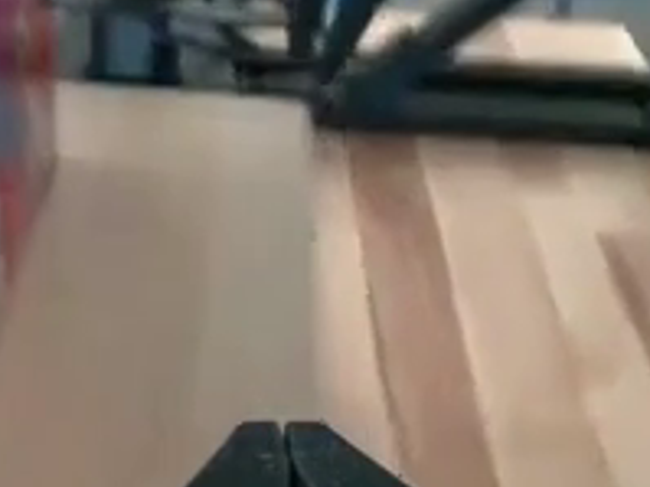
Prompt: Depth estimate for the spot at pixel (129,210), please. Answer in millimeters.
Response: I'd say 326 mm.

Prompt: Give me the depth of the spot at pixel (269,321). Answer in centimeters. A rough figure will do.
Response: The camera is 29 cm from the spot at pixel (269,321).

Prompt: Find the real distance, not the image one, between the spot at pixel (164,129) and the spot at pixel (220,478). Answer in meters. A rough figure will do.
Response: I'd say 0.29 m.

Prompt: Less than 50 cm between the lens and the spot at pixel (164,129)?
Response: yes

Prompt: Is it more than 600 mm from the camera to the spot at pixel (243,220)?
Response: no

